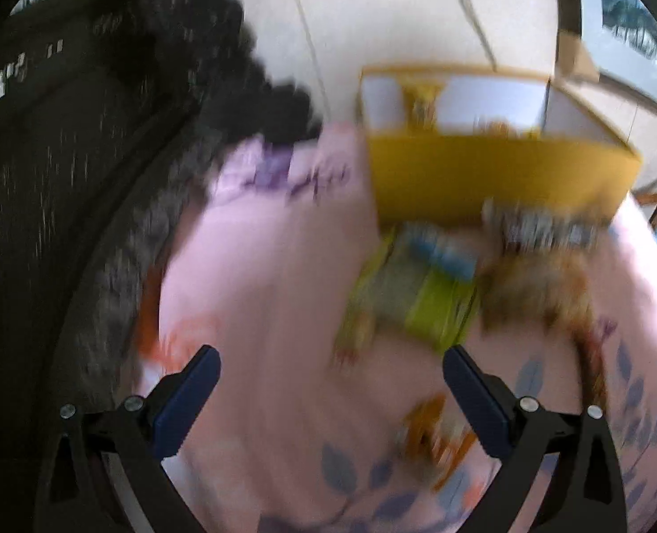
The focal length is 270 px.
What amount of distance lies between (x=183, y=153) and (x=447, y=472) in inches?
18.90

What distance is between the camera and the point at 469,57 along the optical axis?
1.071 ft

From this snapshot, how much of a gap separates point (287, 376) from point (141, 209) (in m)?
0.256

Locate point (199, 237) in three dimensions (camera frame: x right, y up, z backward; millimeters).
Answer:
(-182, 42, -356)

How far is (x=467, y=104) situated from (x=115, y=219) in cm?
51.2

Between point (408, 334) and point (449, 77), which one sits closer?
point (408, 334)

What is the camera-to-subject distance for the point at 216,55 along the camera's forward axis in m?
0.300

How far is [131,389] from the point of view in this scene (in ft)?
0.750

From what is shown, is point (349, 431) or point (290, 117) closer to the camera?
point (349, 431)

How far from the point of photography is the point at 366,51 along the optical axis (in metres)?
0.357

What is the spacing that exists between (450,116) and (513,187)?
0.231 metres

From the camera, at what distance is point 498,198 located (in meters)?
0.214

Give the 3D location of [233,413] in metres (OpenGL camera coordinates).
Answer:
(-0.085, -0.131, -0.209)

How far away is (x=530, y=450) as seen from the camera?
0.042 metres

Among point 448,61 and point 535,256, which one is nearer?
point 535,256

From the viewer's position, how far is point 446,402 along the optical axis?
0.180 m

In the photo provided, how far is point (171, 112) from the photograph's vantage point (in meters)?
0.327
